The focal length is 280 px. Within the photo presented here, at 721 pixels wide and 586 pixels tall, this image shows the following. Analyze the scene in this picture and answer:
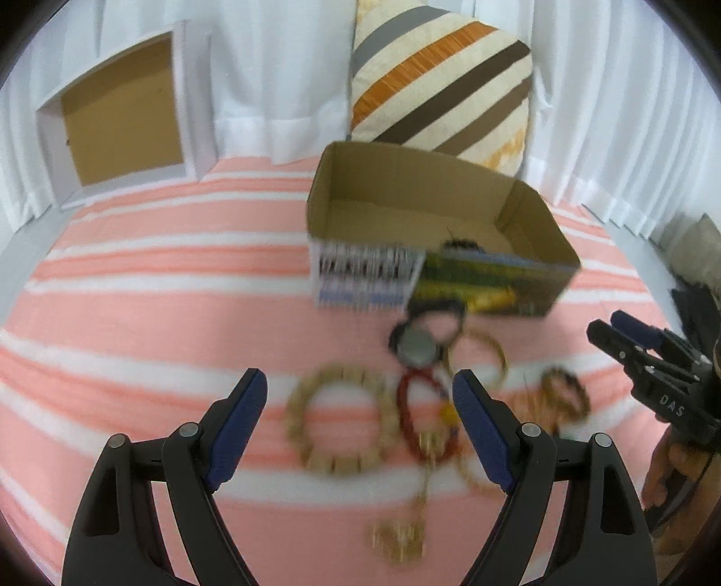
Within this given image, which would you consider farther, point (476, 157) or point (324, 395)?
point (476, 157)

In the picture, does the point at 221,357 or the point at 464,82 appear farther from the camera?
the point at 464,82

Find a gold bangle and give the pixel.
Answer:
[485, 356]

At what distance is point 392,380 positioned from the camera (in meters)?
0.21

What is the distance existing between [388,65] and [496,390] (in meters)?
0.49

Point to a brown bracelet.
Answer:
(566, 397)

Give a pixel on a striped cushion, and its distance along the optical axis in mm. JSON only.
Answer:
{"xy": [442, 86], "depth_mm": 355}

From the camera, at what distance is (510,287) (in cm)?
22.9

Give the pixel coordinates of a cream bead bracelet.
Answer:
(343, 419)

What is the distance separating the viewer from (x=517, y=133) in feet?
1.35

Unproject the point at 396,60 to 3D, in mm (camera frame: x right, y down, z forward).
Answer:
(64, -395, 333)

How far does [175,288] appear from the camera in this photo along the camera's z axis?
0.25m

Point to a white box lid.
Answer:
[122,113]

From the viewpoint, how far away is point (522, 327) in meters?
0.26

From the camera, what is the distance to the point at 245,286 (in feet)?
0.85

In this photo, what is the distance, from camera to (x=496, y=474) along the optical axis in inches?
2.42

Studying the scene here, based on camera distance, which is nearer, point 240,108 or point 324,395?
point 324,395

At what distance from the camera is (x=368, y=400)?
19.9 centimetres

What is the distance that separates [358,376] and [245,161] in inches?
18.54

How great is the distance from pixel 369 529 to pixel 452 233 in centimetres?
35.6

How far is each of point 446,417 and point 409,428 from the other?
31mm

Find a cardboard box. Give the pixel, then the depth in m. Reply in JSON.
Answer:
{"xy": [374, 280], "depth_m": 0.223}

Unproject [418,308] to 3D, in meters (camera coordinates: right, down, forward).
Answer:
(0.056, 0.010, 0.252)
